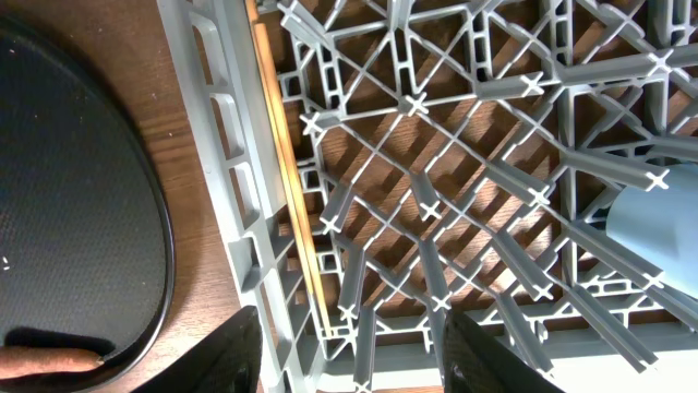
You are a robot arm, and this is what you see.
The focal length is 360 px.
<question>Which is further off, point [492, 284] or the light-blue cup located at [654, 236]?</question>
<answer>Point [492, 284].</answer>
<question>Depth estimate for point [420, 332], please.</question>
<answer>Around 30.1 centimetres.</answer>
<question>Nearer to camera: point [197, 284], or point [462, 229]?</question>
<answer>Point [462, 229].</answer>
<question>Am I right that point [315, 35] is closer to the camera than point [567, 372], or not?</question>
<answer>Yes.</answer>
<question>Can you measure point [315, 35] to the light-blue cup located at [654, 236]?</question>
<answer>Around 23.0 centimetres.</answer>
<question>What is the depth value of point [133, 123]?</question>
<answer>Around 28.8 centimetres.</answer>
